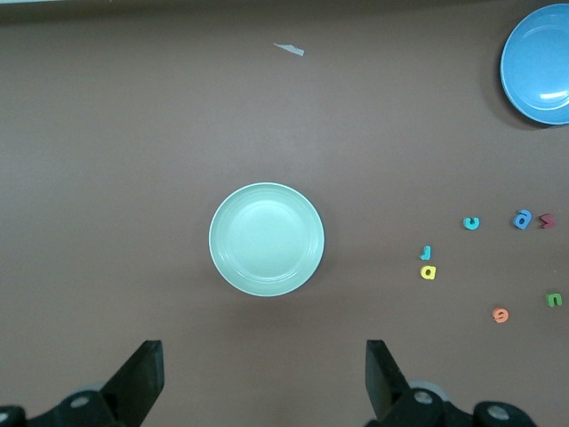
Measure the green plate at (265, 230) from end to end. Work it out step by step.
Real size ~ 19.7 cm
Edge pixels: (226, 199), (306, 280)
Apparent size = sqrt((306 - 226)**2 + (280 - 199)**2) = 114 px
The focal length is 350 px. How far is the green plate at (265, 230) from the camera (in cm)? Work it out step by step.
Distance from the camera = focal length * real size / apparent size = 350 * 19.7 / 114 = 60.5 cm
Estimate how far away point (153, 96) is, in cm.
59.8
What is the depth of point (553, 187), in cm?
61.5
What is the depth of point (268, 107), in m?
0.60
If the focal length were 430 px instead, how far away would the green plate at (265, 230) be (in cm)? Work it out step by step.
Distance from the camera = focal length * real size / apparent size = 430 * 19.7 / 114 = 74.3 cm
